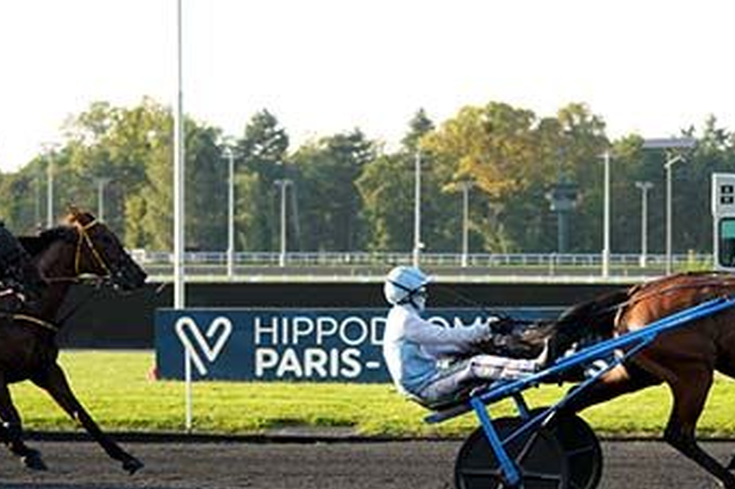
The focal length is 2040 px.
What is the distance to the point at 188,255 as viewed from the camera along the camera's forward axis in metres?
70.3

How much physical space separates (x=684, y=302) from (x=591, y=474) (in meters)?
1.08

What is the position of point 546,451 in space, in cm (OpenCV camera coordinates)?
(94, 109, 1071)

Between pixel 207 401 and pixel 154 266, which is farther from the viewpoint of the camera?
pixel 154 266

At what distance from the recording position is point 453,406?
1090 cm

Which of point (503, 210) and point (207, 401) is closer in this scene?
point (207, 401)

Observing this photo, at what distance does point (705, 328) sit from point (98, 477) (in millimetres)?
4785

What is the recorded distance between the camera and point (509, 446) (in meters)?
10.7

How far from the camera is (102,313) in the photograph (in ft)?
99.7

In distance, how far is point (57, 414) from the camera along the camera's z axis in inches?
731

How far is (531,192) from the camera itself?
79.0 m

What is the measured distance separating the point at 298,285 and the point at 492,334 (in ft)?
70.7

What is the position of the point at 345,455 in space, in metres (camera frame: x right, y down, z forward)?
(-0.16, 1.60, 15.42)

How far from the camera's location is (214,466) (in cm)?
1466

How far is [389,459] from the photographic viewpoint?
15025mm

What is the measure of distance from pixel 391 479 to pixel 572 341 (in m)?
2.80

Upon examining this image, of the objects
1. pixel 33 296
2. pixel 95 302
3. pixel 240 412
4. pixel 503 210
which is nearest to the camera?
pixel 33 296

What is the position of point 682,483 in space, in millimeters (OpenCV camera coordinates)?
(2038, 1550, 13121)

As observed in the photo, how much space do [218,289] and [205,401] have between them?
535 inches

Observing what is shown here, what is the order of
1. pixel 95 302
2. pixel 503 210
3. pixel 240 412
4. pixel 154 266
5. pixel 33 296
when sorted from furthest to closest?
pixel 503 210, pixel 154 266, pixel 95 302, pixel 240 412, pixel 33 296

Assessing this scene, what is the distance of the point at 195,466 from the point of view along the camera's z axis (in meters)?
14.7

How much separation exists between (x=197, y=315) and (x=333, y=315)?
141 centimetres

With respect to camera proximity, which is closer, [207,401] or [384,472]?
[384,472]
